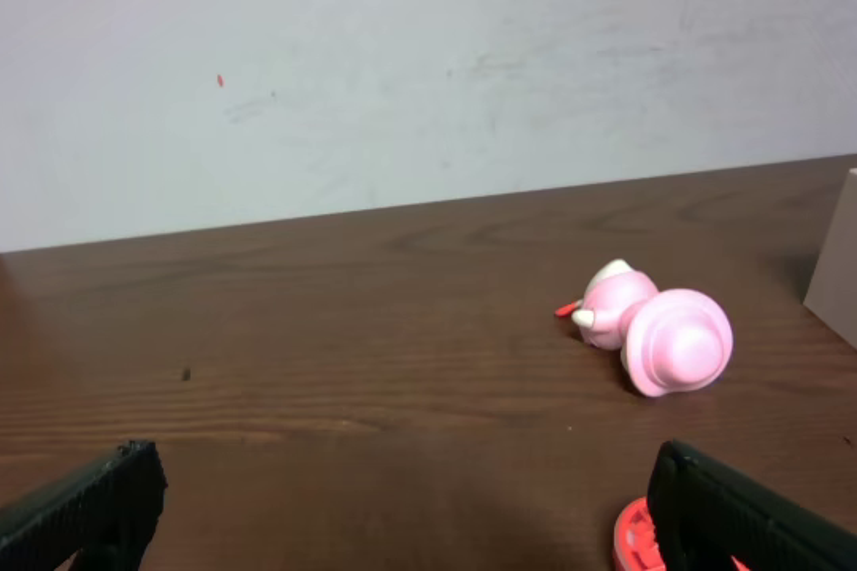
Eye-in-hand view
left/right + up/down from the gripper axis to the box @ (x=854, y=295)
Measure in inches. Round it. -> 11 in to the right, 3 in down.
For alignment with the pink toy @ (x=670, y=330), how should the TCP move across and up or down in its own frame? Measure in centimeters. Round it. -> 16 cm to the right, 8 cm down.
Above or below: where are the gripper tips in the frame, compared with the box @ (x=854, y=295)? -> Below.
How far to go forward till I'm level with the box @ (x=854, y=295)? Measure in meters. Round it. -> 0.22 m.
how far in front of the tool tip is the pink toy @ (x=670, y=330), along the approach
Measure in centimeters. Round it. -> 18 cm.
